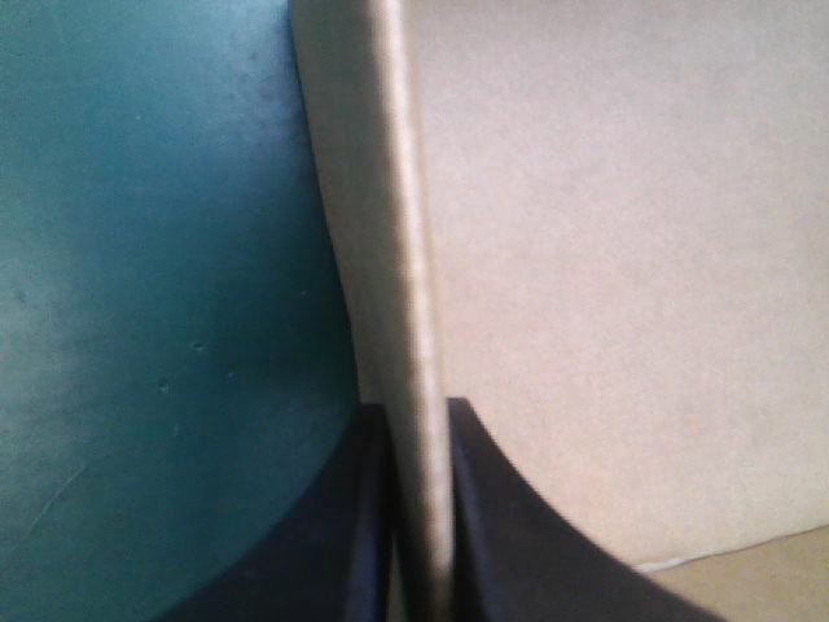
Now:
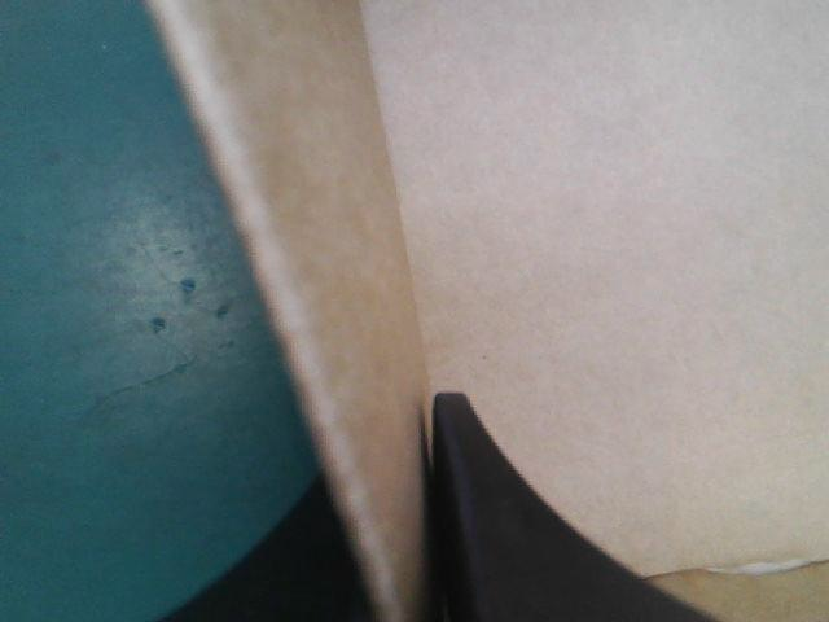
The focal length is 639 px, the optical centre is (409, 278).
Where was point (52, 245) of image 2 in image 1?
[58, 306]
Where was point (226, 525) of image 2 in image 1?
hidden
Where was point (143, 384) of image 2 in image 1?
[137, 446]
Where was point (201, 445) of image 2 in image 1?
[191, 507]
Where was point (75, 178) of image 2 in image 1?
[94, 240]
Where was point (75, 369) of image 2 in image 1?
[65, 435]
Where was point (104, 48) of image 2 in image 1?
[141, 123]
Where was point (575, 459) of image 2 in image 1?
hidden
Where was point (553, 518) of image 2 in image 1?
on the gripper
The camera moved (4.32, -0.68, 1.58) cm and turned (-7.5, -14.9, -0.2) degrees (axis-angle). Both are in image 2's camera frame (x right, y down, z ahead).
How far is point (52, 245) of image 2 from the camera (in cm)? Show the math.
Match in image 1: (58, 306)
Lens distortion: small
With the camera's turn undone = (58, 306) rotated by (7.5, 14.9, 0.2) degrees = (251, 222)
Parallax in x = 251 − 52 = 199 px
Pixels from centre = 251 − 409 = -158 px
Depth = (focal length × move right − pixels from centre × move ahead) ÷ parallax = (639 × 4.32 − (-158) × 1.58) ÷ 199 = (2760.48 − (-249.64)) ÷ 199 = 3010.12 ÷ 199 = 15.1 cm
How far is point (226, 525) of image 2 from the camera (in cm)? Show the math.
Match in image 1: hidden, so can't triangulate
Depth by eye ≈ 17.5 cm
